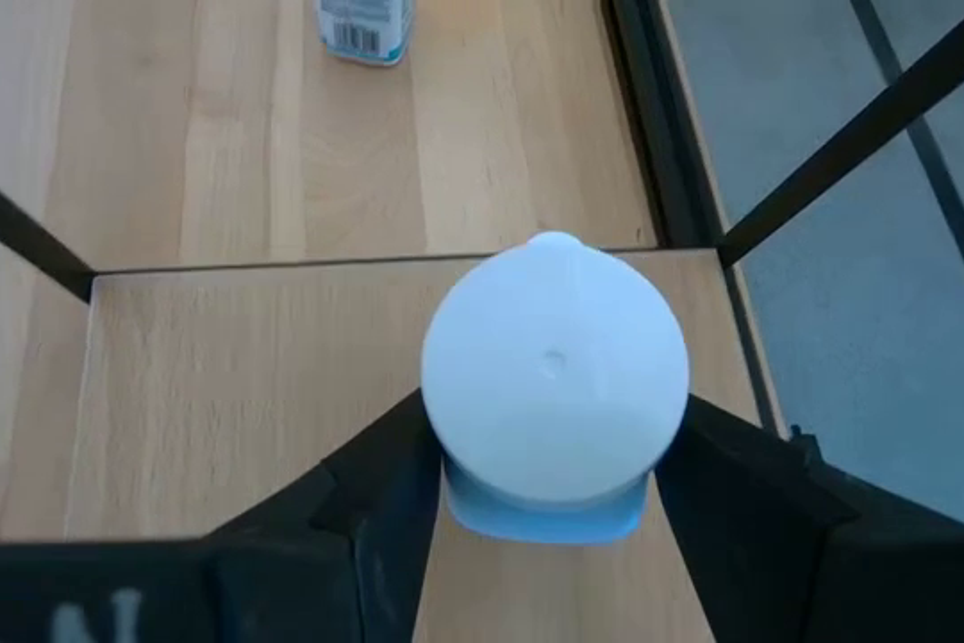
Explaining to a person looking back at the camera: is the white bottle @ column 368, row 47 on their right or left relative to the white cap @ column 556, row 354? right
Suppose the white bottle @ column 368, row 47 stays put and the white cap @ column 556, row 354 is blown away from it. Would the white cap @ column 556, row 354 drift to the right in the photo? yes
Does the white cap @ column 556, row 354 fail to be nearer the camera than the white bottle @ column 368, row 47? no
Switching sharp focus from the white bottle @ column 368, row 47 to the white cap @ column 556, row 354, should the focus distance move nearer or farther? nearer
